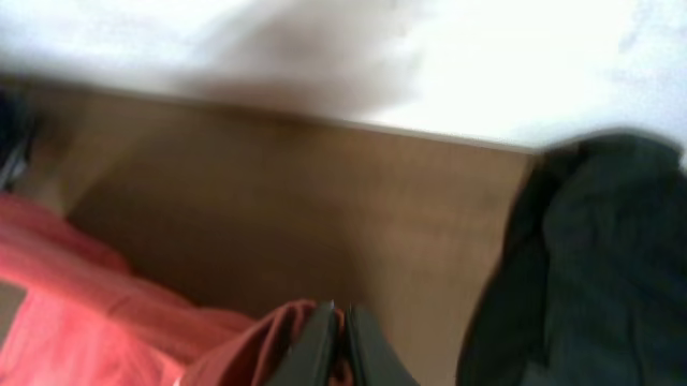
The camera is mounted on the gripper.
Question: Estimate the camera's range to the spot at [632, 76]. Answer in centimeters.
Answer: That's 25 centimeters.

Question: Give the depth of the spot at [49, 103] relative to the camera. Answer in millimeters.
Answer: 606 millimeters.

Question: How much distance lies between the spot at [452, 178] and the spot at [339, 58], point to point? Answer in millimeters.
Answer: Around 181 millimeters, point to point.

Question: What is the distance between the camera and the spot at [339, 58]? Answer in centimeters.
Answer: 33 centimeters.

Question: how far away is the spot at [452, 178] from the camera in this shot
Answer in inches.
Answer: The depth is 15 inches.

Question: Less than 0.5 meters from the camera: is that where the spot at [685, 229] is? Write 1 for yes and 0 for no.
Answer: 1

